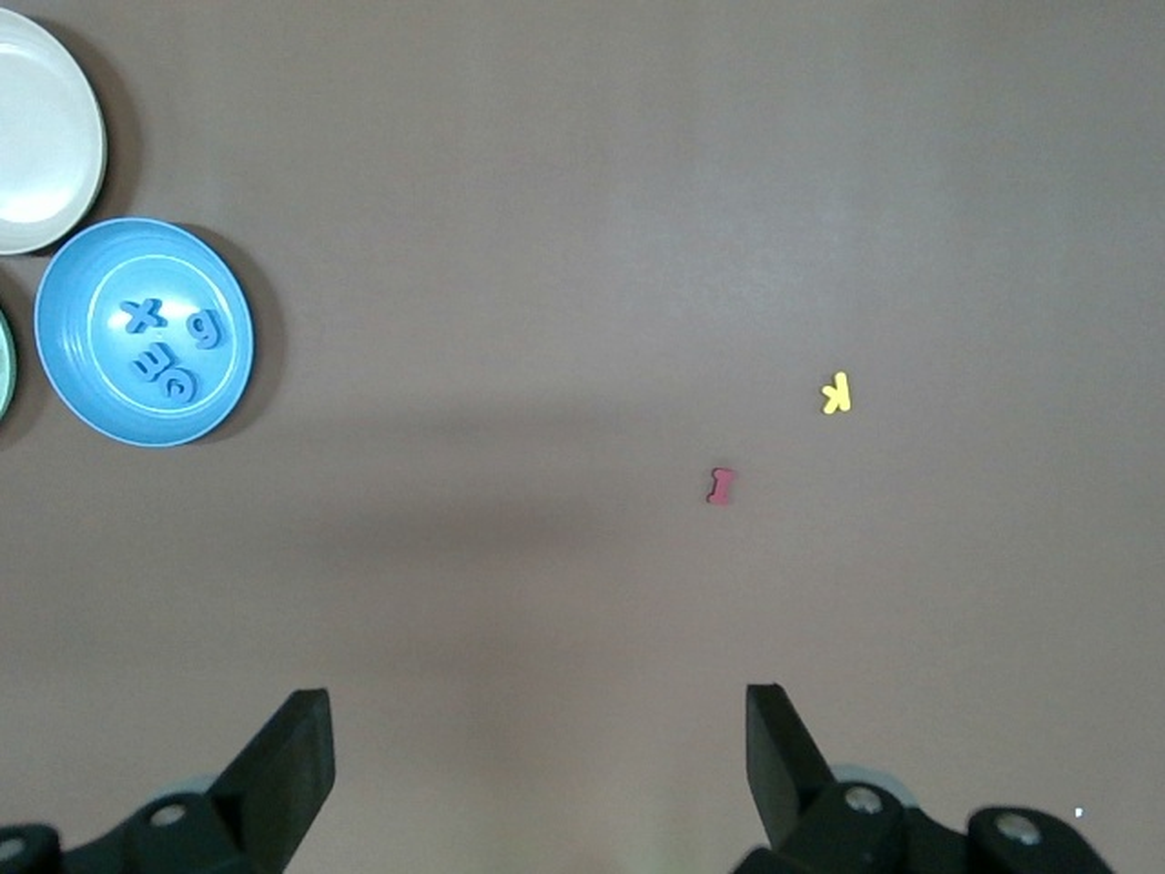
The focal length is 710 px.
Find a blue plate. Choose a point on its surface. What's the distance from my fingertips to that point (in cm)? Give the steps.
Where the fingertips would meet: at (539, 696), depth: about 16.4 cm
Blue plate: at (88, 288), depth: about 62.2 cm
Ahead = object depth - fingertip depth = 62.2 - 16.4 = 45.8 cm
Right of the fingertips: about -43.3 cm
Down from the fingertips: about -19.5 cm
Total distance = sqrt(ahead^2 + right^2 + down^2) = sqrt(45.8^2 + (-43.3)^2 + (-19.5)^2) = 66.0 cm
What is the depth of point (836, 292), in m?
0.59
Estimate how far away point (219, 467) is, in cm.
65.0
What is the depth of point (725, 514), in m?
0.62
